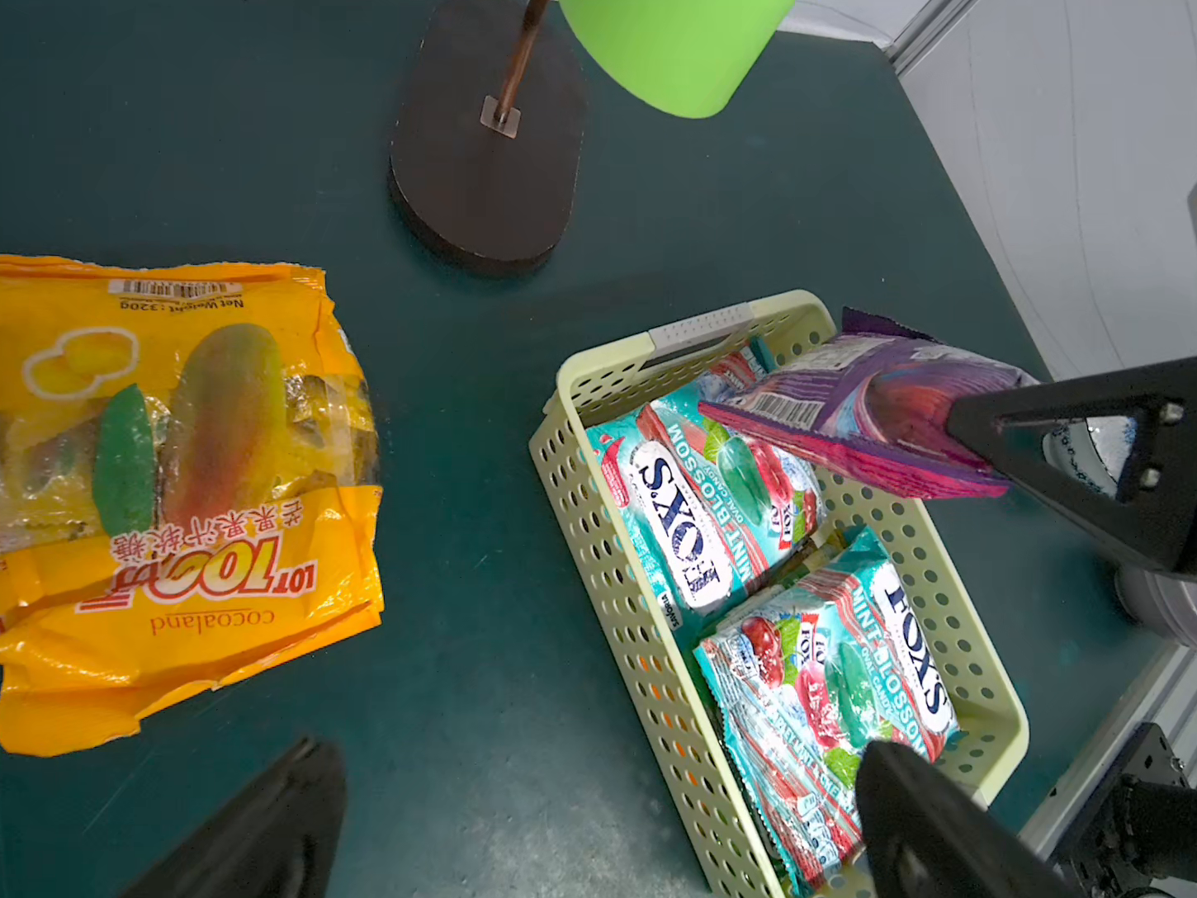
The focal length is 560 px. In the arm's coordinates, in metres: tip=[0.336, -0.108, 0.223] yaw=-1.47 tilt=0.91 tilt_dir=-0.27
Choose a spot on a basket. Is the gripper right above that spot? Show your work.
Basket: pixel (591, 530)
Going straight down, the gripper lands at: (425, 713)
Error right in the image ≈ 0.070 m
Error up in the image ≈ 0.083 m
Image right, in the arm's axes = (cos(yaw), sin(yaw)) = (cos(-1.47), sin(-1.47)) = (0.101, -0.995)
Image up, in the arm's axes = (-sin(yaw), cos(yaw)) = (0.995, 0.101)
Move = error right × image right + error up × image up = 0.070 × (0.101, -0.995) + 0.083 × (0.995, 0.101) = (0.090, -0.061) m
Target = tip + move = (0.336, -0.108) + (0.090, -0.061) = (0.426, -0.169) m
Distance to move = √(0.090² + (-0.061)²) = 0.109 m
Lined up (within 0.02 m)? 0.109 ≥ 0.02, so no
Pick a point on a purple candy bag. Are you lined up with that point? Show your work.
Purple candy bag: pixel (854, 399)
Going straight down, the gripper lands at: (425, 713)
Error right in the image ≈ 0.153 m
Error up in the image ≈ 0.124 m
Image right, in the arm's axes = (cos(yaw), sin(yaw)) = (cos(-1.47), sin(-1.47)) = (0.101, -0.995)
Image up, in the arm's axes = (-sin(yaw), cos(yaw)) = (0.995, 0.101)
Move = error right × image right + error up × image up = 0.153 × (0.101, -0.995) + 0.124 × (0.995, 0.101) = (0.139, -0.140) m
Target = tip + move = (0.336, -0.108) + (0.139, -0.140) = (0.475, -0.248) m
Distance to move = √(0.139² + (-0.140)²) = 0.197 m
Lined up (within 0.02 m)? 0.197 ≥ 0.02, so no
